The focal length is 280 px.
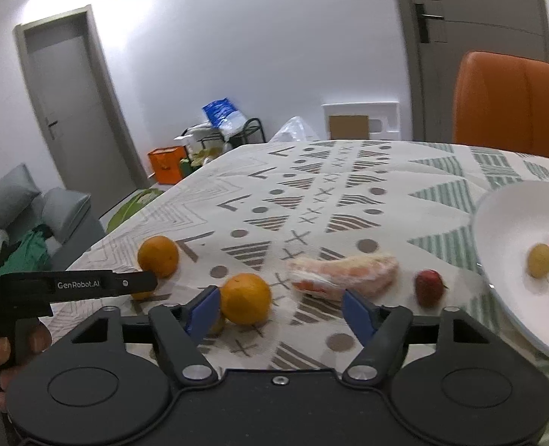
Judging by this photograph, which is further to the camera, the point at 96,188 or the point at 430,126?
the point at 96,188

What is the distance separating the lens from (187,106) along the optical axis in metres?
2.119

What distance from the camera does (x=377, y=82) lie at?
54.25 inches

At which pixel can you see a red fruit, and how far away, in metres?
[429,287], 0.164 metres

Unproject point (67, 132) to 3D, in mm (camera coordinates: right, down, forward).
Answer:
(-1877, -816, 1952)

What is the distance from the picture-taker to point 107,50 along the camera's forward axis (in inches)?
76.80

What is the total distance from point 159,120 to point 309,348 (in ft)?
8.718

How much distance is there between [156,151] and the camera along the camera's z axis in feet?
8.150

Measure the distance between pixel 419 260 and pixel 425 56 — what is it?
58.52 inches

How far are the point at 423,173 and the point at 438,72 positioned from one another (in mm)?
1327

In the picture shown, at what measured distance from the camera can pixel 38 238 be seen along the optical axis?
4.136 feet

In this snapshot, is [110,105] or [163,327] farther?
[110,105]

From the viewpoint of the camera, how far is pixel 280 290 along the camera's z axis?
0.724ft

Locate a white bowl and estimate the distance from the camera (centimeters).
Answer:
(507, 216), 18.3 centimeters

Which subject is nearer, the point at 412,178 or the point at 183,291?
the point at 183,291

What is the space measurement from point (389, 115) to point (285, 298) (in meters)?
1.542

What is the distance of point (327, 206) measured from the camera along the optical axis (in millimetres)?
295

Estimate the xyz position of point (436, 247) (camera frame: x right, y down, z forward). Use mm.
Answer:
(136, 21, 208)

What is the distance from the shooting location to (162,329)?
0.243ft
